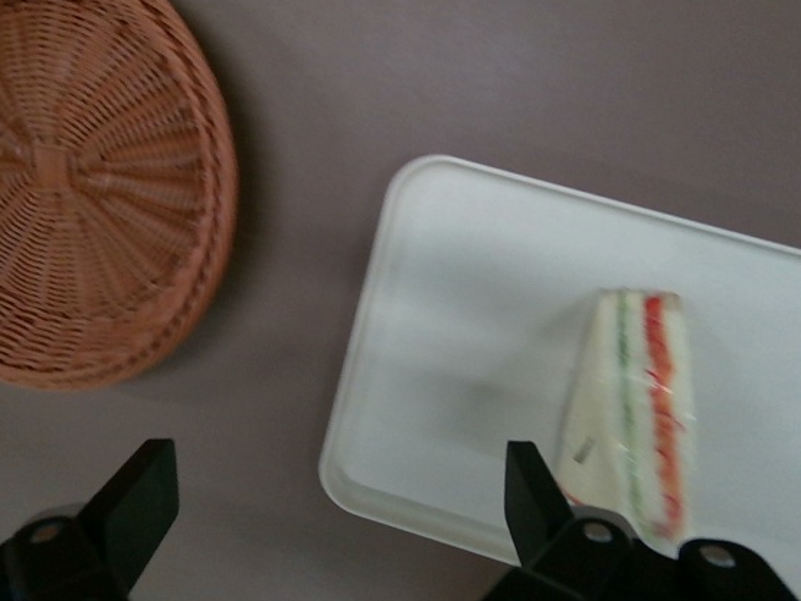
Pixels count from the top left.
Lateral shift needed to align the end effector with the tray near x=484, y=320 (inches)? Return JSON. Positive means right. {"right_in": 3.1}
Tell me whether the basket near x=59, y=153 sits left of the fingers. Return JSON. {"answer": true}
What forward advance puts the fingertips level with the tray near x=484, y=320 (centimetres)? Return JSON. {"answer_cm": 21.0}
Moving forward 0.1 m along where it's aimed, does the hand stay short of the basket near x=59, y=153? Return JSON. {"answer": true}
